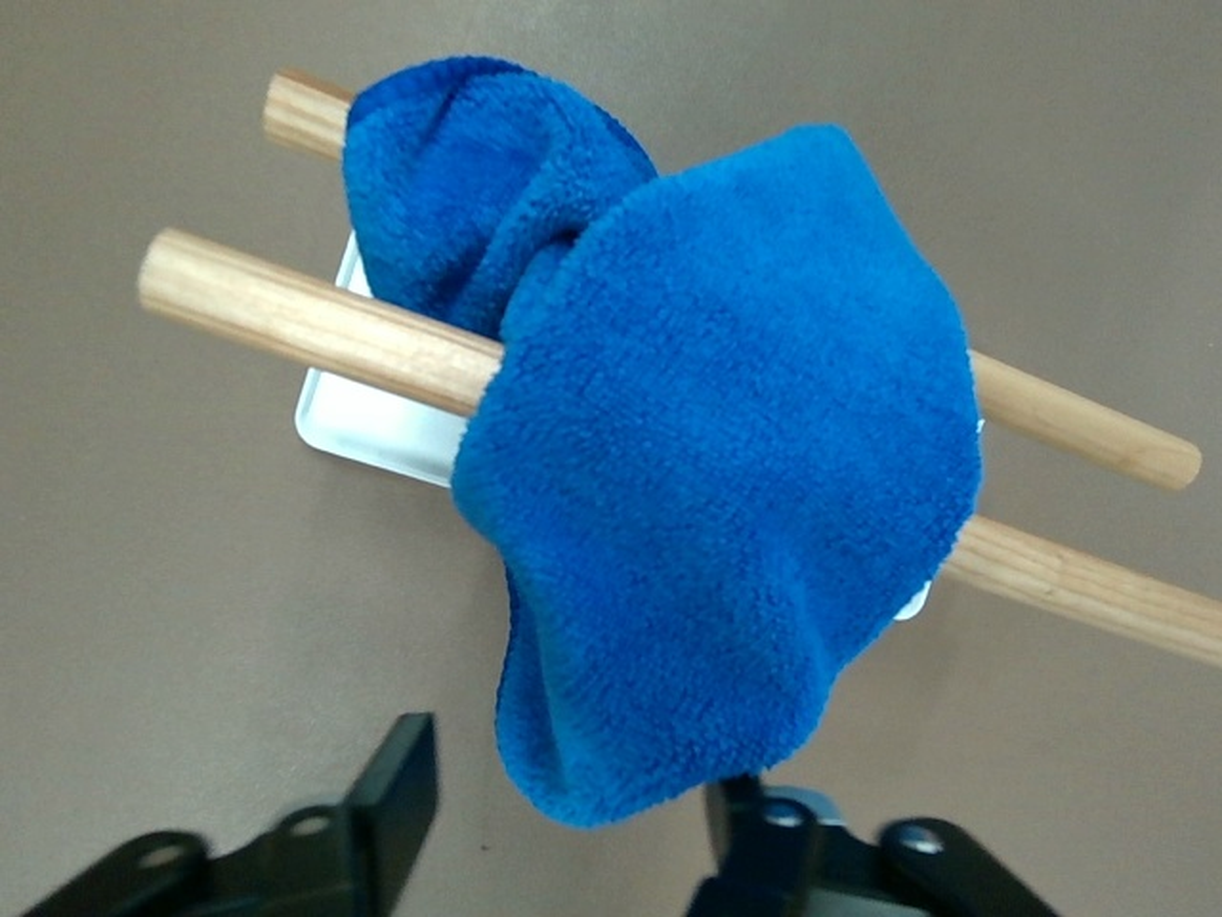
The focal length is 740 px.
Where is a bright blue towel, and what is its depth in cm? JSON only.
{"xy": [718, 459], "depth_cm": 11.9}
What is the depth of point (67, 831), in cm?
24.9
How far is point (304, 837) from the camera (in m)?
0.110
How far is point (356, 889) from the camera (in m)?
0.092
